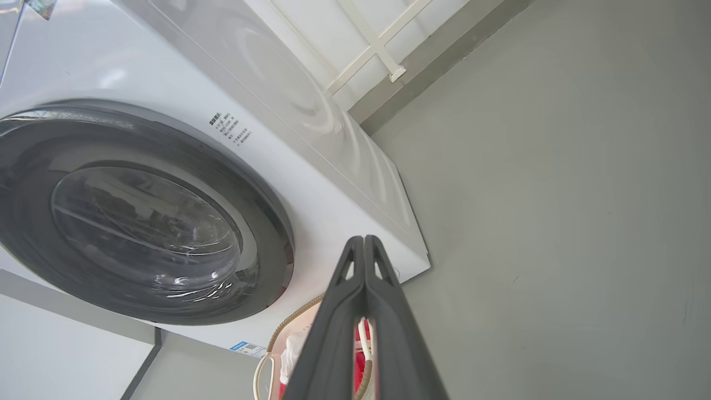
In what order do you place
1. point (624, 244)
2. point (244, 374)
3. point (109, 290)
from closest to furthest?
point (624, 244), point (109, 290), point (244, 374)

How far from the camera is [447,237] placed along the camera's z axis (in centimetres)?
63.0

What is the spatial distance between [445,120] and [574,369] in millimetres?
752

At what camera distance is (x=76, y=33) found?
0.278m

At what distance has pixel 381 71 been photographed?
1246mm

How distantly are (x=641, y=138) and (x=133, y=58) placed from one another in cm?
76.2

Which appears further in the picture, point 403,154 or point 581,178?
point 403,154

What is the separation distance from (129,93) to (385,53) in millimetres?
1045

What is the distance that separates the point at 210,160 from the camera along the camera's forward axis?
13.57 inches

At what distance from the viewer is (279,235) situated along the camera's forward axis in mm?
435

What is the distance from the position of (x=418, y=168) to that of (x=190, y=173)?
64.3 centimetres

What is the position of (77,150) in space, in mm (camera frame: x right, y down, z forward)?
(-355, -88, 342)

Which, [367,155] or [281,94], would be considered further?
[367,155]

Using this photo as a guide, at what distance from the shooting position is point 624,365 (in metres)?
0.320

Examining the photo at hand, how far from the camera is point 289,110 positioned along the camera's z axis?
45.4 centimetres

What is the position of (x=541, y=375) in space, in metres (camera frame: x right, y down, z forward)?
(0.266, 0.221, 0.374)

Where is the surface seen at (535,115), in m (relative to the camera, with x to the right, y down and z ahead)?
(0.438, -0.249, 0.646)

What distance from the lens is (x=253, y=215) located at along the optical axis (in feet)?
1.345

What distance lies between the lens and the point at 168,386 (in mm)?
1291

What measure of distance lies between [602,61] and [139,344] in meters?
2.450

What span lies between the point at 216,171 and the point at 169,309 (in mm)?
401

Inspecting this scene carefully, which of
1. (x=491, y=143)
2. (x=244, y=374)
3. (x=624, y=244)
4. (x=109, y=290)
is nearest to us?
(x=624, y=244)

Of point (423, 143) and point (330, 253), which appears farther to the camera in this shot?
point (423, 143)
